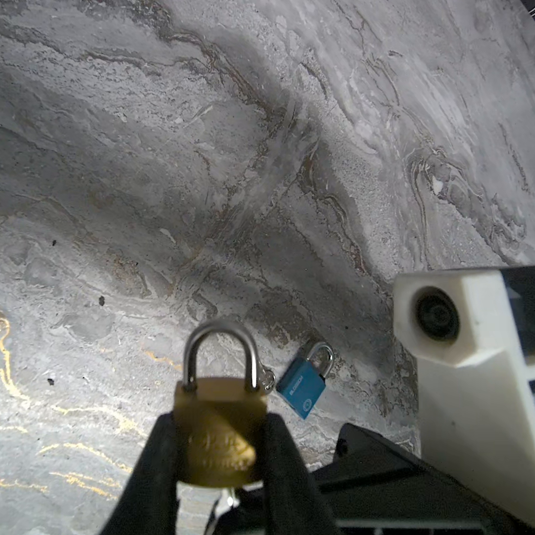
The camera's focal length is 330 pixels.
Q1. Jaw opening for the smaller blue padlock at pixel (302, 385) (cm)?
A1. Close to 3.7cm.

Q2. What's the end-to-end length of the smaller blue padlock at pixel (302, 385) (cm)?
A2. Approximately 6.4cm.

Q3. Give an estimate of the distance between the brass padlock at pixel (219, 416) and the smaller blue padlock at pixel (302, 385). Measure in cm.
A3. I get 21.8cm.

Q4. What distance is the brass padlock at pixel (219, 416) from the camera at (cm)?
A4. Roughly 8.3cm.

